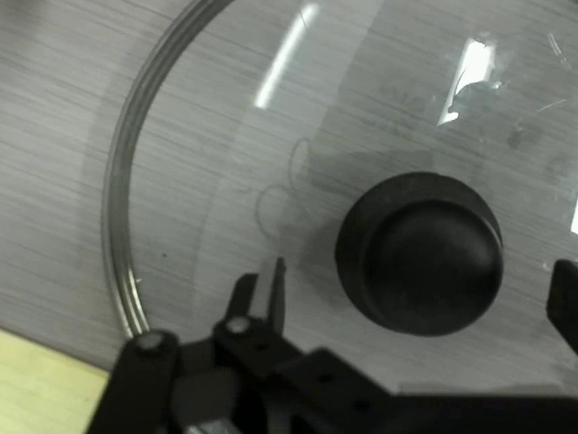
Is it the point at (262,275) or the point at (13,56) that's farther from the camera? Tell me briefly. The point at (13,56), it's more distant.
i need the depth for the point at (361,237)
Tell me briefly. It's 168 millimetres away.
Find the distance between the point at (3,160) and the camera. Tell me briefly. The point at (3,160) sits about 222 millimetres away.
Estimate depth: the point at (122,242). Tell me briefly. About 221 millimetres.
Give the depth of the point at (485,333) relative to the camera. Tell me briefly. That's 213 millimetres.
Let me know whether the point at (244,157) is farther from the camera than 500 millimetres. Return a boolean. false
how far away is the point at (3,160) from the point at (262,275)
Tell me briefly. 146 millimetres
